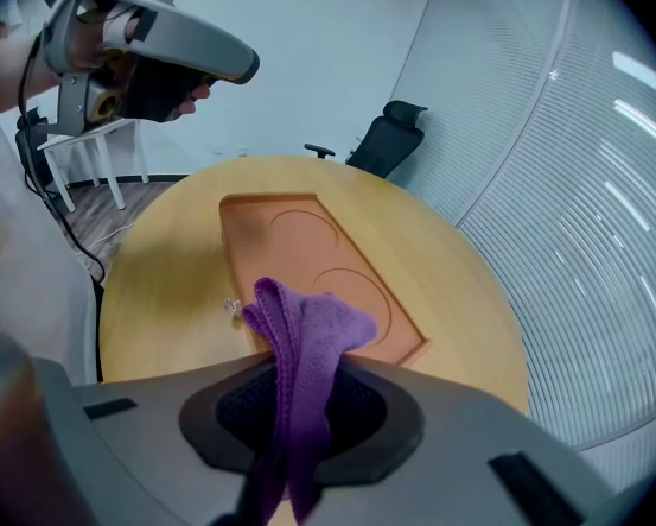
How far into the scene is the spot near <301, 245>, counting from the camera? Roughly is fine. Answer in a sentence.
The spot near <301, 245> sits about 20 cm away.
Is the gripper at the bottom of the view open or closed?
The gripper is closed on a purple cloth.
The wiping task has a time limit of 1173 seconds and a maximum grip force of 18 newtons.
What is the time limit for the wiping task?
1173 seconds
Is the spot near <306, 347> less than 10 cm from the camera?
Yes.
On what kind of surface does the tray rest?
A round, light wood-coloured table
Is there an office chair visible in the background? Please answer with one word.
Yes
